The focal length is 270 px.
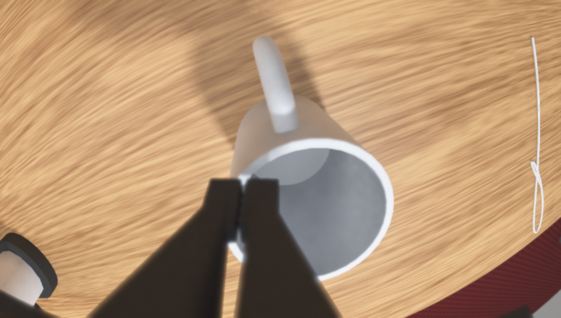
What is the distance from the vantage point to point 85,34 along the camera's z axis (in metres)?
0.14

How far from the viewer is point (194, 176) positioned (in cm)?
19.0

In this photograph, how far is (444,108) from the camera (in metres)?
0.19

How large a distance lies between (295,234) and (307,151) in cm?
6.4

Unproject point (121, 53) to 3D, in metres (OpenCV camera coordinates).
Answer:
(-0.106, -0.070, 0.151)

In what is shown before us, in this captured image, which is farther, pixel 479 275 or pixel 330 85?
pixel 479 275

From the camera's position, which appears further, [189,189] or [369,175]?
[189,189]

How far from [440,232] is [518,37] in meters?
0.21

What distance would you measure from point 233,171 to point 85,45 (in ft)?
0.49

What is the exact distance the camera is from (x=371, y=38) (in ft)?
0.53

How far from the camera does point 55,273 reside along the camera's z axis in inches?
8.66

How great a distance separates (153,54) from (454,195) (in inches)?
10.75

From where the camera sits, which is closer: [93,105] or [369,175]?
[369,175]

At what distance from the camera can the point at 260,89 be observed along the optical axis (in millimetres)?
171

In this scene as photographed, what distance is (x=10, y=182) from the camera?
6.87 inches

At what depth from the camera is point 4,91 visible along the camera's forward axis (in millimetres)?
144

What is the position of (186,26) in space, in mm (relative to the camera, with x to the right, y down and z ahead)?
(-59, -83, 150)

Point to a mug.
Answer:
(311, 180)
